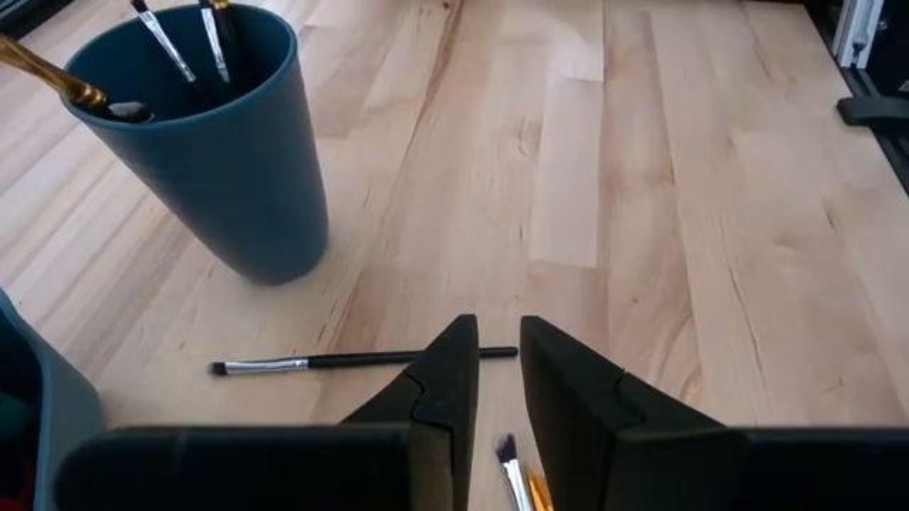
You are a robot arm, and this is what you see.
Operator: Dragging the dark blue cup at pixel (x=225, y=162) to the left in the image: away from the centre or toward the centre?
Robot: away from the centre
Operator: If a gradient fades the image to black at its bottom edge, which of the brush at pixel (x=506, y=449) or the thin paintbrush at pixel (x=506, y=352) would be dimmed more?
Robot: the brush
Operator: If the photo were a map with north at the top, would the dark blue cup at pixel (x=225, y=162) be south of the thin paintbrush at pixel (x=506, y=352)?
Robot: no
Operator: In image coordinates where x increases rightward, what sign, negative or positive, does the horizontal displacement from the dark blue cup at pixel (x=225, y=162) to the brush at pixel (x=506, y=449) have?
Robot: positive
